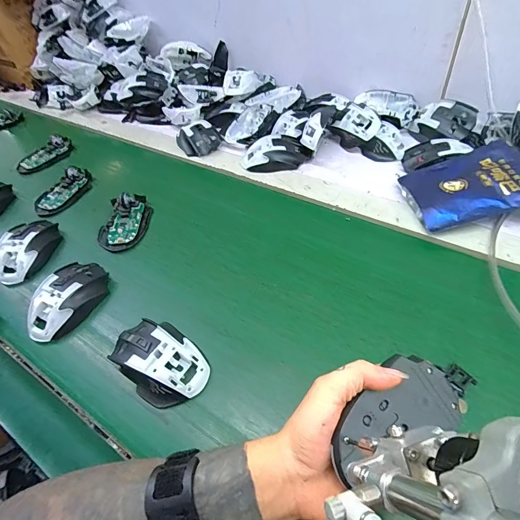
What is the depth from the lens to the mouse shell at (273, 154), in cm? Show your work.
Opposite edges: (244, 155), (312, 155)
Real size across the line of sight ≈ 11.9 cm
Apparent size = 312 − 244 = 68 px
Focal length ≈ 360 px
Distance = focal length × real size / apparent size = 360 × 11.9 / 68 = 63.0 cm
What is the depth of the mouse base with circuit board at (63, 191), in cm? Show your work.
Opposite edges: (39, 216), (86, 169)
Real size across the line of sight ≈ 11.7 cm
Apparent size = √((86 − 39)² + (216 − 169)²) = 66 px
Distance = focal length × real size / apparent size = 360 × 11.7 / 66 = 63.8 cm
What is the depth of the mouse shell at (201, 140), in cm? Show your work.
Opposite edges: (176, 138), (222, 138)
Real size across the line of sight ≈ 8.7 cm
Apparent size = 222 − 176 = 46 px
Distance = focal length × real size / apparent size = 360 × 8.7 / 46 = 68.1 cm
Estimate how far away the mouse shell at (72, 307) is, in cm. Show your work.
Opposite edges: (98, 265), (29, 338)
Real size across the line of sight ≈ 13.0 cm
Apparent size = √((98 − 29)² + (338 − 265)²) = 100 px
Distance = focal length × real size / apparent size = 360 × 13.0 / 100 = 46.8 cm
